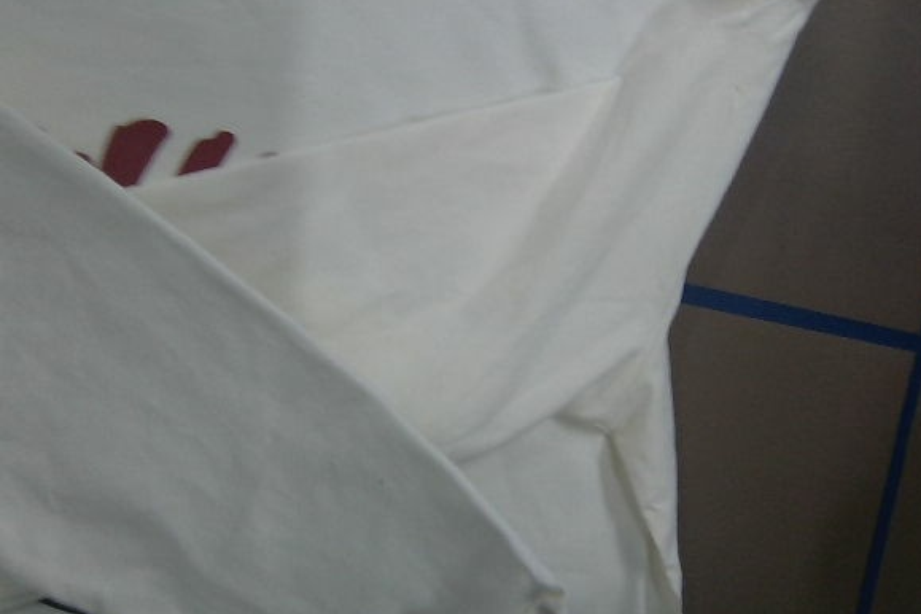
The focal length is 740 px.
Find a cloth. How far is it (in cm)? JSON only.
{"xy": [471, 118], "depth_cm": 30.9}
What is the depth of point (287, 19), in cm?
28.4
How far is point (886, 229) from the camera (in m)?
0.389
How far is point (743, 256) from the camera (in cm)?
36.1
